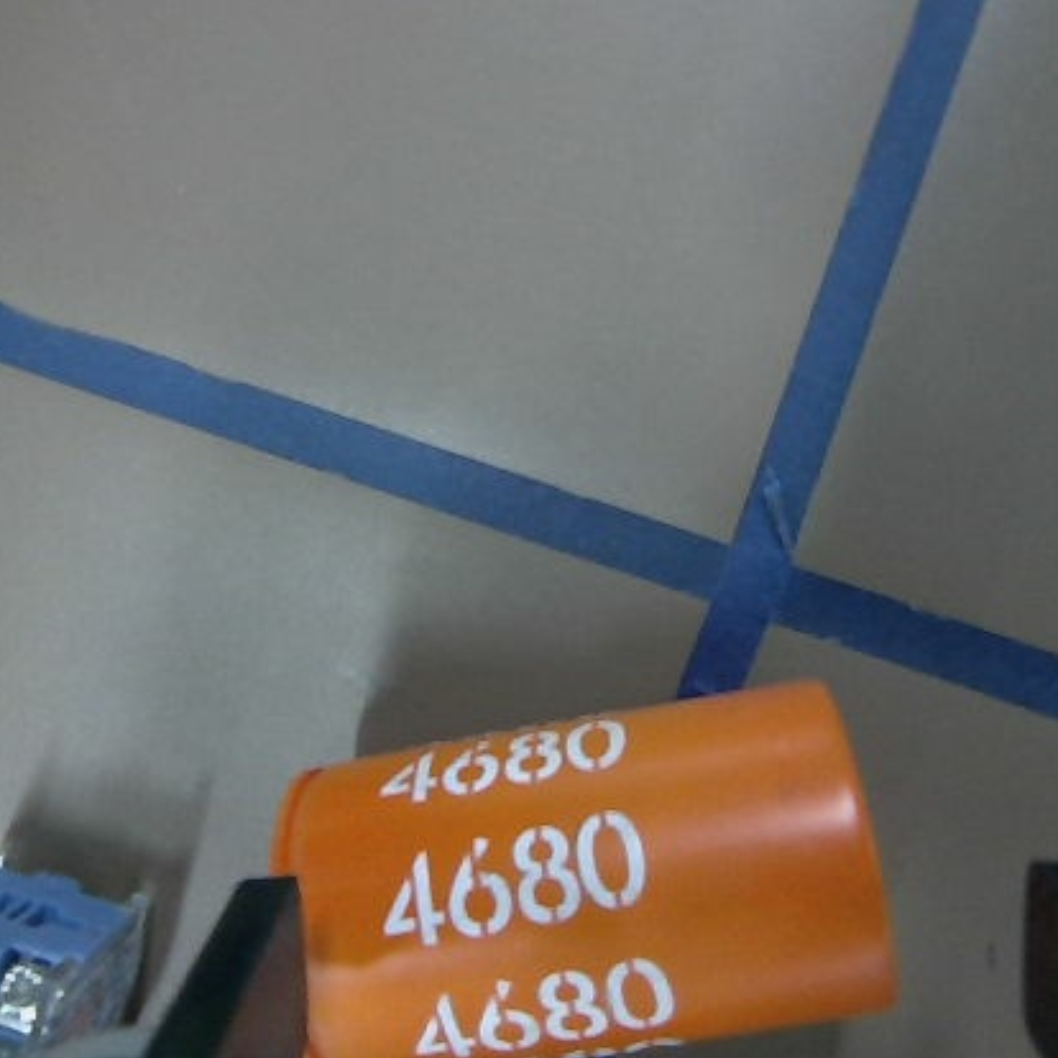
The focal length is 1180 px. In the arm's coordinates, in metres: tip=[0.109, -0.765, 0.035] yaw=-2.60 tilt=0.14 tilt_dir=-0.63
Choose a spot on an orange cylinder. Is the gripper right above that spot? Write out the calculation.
Orange cylinder: at (594, 890)
Where the gripper would land: (653, 897)
Offset right in the picture ≈ -0.008 m
Offset up in the picture ≈ 0.005 m
Picture right, in the arm's axes = (cos(yaw), sin(yaw)) = (cos(-2.60), sin(-2.60)) = (-0.857, -0.516)
Picture up, in the arm's axes = (-sin(yaw), cos(yaw)) = (0.516, -0.857)
Move = offset right × picture right + offset up × picture up = -0.008 × (-0.857, -0.516) + 0.005 × (0.516, -0.857) = (0.009, 0.000) m
New position = tip + move = (0.109, -0.765) + (0.009, 0.000) = (0.118, -0.765) m
Distance to move = √(0.009² + 0.000²) = 0.009 m
Lined up (within 0.02 m)? 0.009 < 0.02, so yes
